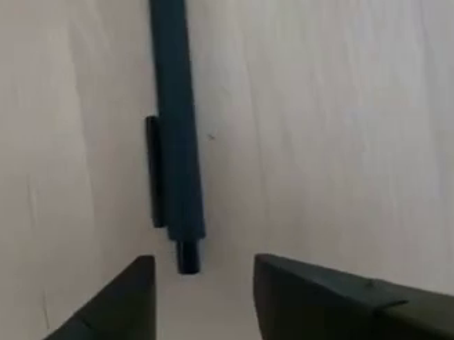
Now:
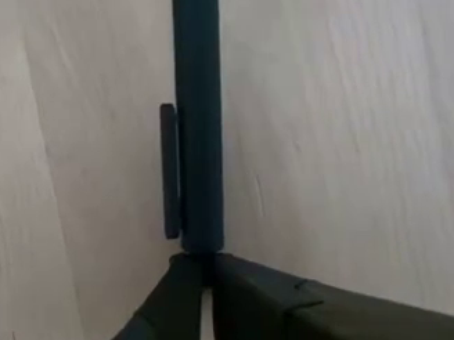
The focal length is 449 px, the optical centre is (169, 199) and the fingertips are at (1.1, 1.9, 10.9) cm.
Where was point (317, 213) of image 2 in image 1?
[320, 197]
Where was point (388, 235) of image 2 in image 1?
[379, 220]
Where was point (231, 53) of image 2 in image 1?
[256, 53]
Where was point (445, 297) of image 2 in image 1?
[427, 275]
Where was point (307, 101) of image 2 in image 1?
[318, 98]
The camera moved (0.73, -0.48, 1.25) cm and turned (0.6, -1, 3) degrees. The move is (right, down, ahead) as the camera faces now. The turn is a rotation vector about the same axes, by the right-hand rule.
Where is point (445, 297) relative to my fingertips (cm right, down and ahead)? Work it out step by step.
In image 1: (427, 275)
Lens distortion: small
Corrected for the turn = (427, 275) rotated by (-0.6, 1, -3) degrees = (442, 267)
Shift in y = 267 - 297 = -30 px
Pixels from centre = 267 - 199 = 68 px
Depth = (focal length * move down - pixels from centre * move ahead) / shift = (449 * (-0.48) - 68 * 1.25) / (-30) = (-215.52 - 85) / (-30) = -300.52 / (-30) = 10.0 cm
Right of the camera = (x - centre x) * depth / focal length = (445 - 169) * 10.0 / 449 = 6.1 cm
Down from the camera = (y - centre y) * depth / focal length = (297 - 199) * 10.0 / 449 = 2.2 cm
From the fingertips = (right, down, depth) - fingertips = (6.1, 2.2, 10.0) - (1.1, 1.9, 10.9) = (5.0, 0.3, -0.9) cm
Between the fingers? no
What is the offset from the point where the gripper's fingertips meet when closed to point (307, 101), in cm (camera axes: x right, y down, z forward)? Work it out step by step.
In image 1: (318, 98)
Lens distortion: small
Corrected for the turn = (318, 98) rotated by (-0.6, 1, -3) degrees = (321, 94)
Shift in x = 321 - 307 = 14 px
Pixels from centre = 321 - 169 = 152 px
Depth = (focal length * move right - pixels from centre * move ahead) / shift = (449 * 0.73 - 152 * 1.25) / 14 = (327.77 - 190) / 14 = 137.77 / 14 = 9.8 cm
Right of the camera = (x - centre x) * depth / focal length = (307 - 169) * 9.8 / 449 = 3.0 cm
Down from the camera = (y - centre y) * depth / focal length = (101 - 199) * 9.8 / 449 = -2.1 cm
From the fingertips = (right, down, depth) - fingertips = (3.0, -2.1, 9.8) - (1.1, 1.9, 10.9) = (1.9, -4.0, -1.1) cm
Between the fingers? no
